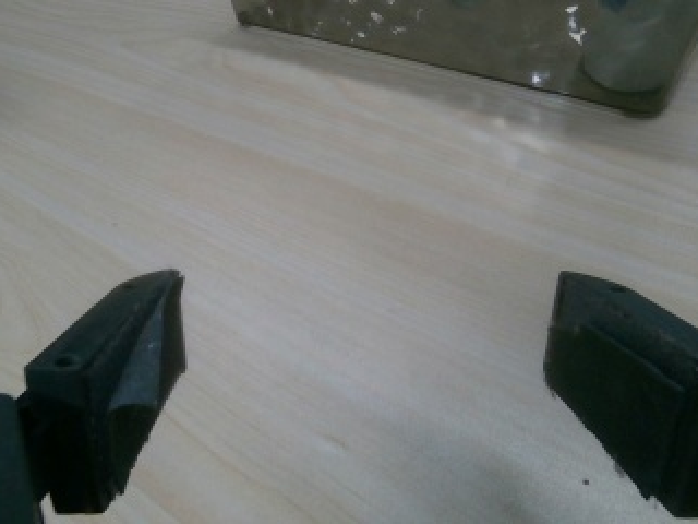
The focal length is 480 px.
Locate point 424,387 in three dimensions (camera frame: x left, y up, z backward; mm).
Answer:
(-23, -39, -149)

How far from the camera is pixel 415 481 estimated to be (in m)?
0.133

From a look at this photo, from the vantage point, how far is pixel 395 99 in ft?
0.789

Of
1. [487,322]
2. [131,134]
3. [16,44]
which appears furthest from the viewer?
[16,44]

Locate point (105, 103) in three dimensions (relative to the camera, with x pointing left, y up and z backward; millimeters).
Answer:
(147, 95, -276)

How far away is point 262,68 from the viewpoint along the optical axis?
0.906 ft

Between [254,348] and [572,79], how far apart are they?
17.7 cm

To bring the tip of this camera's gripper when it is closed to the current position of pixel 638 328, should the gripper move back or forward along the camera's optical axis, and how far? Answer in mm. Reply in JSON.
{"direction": "back", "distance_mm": 37}

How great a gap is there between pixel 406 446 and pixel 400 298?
5.1 centimetres

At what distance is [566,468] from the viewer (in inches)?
5.17

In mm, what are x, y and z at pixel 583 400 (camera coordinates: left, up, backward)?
(-42, -25, -87)

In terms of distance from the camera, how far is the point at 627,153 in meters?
0.199

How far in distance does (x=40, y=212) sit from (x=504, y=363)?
0.719ft

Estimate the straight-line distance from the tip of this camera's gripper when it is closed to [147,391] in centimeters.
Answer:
5.3

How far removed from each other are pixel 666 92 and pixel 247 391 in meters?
0.199

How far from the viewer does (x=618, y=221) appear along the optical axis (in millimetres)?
179

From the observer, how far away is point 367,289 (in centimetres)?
17.3

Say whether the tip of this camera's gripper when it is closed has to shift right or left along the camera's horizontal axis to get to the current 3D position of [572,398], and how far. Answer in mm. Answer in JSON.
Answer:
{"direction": "right", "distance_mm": 39}

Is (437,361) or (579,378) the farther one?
(437,361)

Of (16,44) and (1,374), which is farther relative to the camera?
(16,44)

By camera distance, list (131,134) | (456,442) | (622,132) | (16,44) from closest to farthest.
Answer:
(456,442)
(622,132)
(131,134)
(16,44)

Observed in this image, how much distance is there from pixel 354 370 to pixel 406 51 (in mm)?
176

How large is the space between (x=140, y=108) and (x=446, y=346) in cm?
22.2

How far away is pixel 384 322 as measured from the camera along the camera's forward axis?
16.4 centimetres

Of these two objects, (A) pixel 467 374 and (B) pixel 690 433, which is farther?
(A) pixel 467 374

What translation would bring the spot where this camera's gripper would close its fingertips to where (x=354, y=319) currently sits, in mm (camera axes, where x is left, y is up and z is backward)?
(0, -14, -54)

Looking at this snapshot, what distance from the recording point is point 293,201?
205 mm
